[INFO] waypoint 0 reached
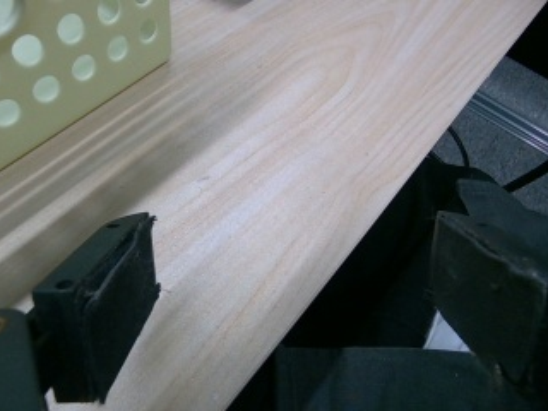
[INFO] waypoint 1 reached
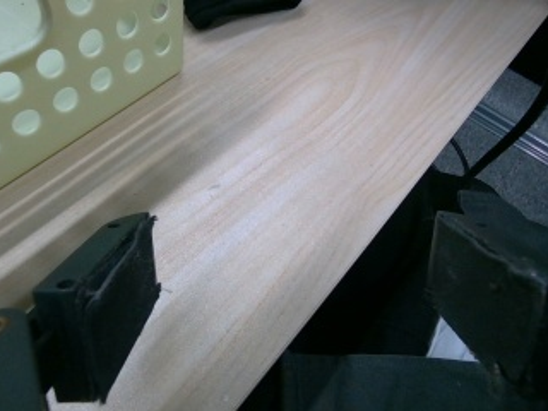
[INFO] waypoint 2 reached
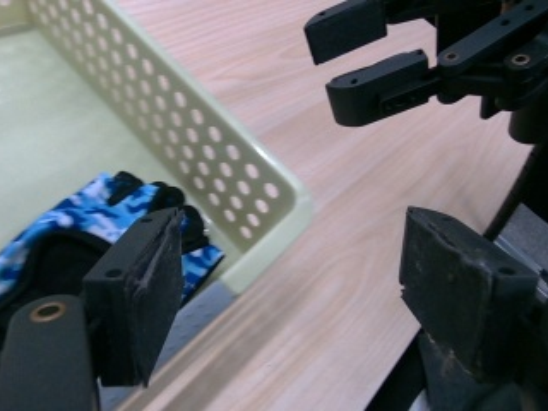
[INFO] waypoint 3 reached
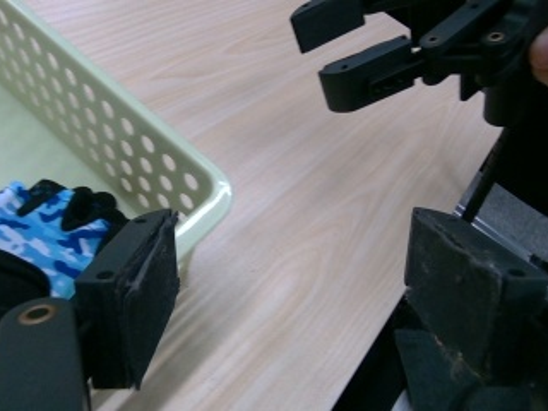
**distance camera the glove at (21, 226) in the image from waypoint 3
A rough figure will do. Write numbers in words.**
One hundred eighty-three millimetres.

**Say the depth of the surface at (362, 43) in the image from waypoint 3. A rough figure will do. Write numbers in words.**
Four hundred fifty-five millimetres.

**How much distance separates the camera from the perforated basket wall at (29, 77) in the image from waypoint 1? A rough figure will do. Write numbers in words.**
One hundred ten millimetres.

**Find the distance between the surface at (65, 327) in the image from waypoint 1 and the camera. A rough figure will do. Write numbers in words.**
Sixty-one millimetres.

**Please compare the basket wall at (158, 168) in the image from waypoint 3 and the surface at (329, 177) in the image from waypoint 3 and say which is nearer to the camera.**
The basket wall at (158, 168) in the image from waypoint 3.

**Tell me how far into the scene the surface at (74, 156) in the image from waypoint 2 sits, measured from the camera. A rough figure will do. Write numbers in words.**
Two hundred forty-six millimetres.

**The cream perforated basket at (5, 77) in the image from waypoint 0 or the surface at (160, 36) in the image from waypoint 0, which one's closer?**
The cream perforated basket at (5, 77) in the image from waypoint 0.

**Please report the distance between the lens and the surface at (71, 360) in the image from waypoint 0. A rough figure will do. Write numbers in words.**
Sixty-one millimetres.

